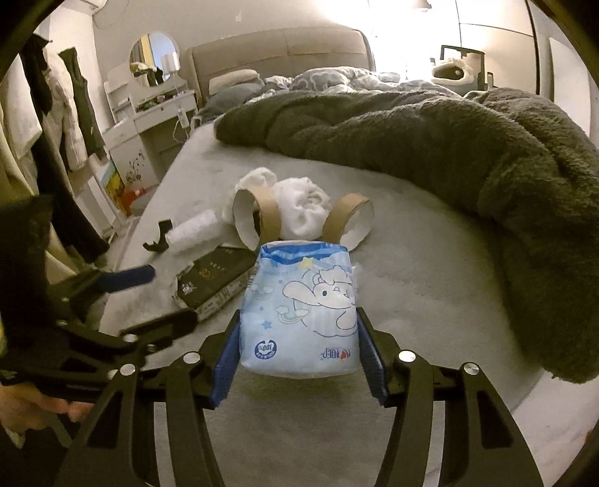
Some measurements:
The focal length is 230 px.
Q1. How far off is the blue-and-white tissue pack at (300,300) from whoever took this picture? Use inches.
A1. Roughly 4.3 inches from the viewpoint.

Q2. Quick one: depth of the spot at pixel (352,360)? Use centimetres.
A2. 9.3 centimetres, roughly.

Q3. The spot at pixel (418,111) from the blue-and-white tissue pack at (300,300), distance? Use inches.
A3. That's roughly 10.4 inches.

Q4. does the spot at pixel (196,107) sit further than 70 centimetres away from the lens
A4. yes

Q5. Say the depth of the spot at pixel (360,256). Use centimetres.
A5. Maybe 19.3 centimetres.

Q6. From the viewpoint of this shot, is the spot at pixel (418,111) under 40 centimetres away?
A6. yes

